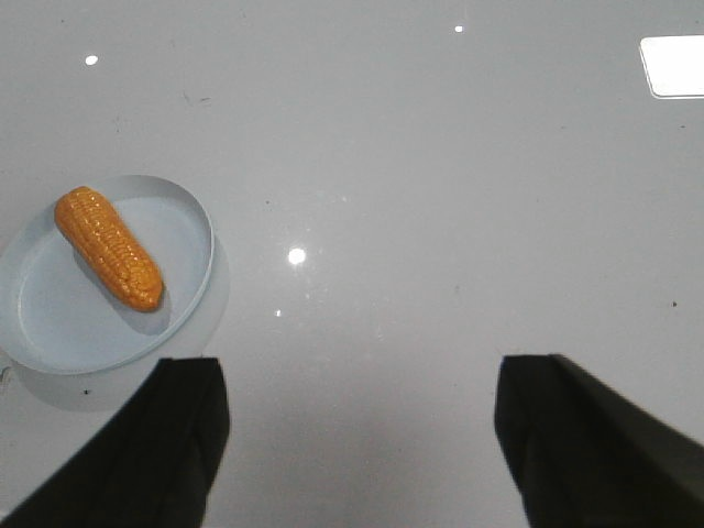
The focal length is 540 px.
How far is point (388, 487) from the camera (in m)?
0.351
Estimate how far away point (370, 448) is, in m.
0.364
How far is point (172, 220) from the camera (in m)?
0.481
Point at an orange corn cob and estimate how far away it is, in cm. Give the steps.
Position in the image: (86, 219)
Endpoints: (91, 266), (131, 234)
Span in the image = sqrt((131 - 91)^2 + (266 - 234)^2) = 51 px
Physical span: about 3.9 cm
Depth = focal length * physical span / span in the image = 540 * 3.9 / 51 = 41.3 cm
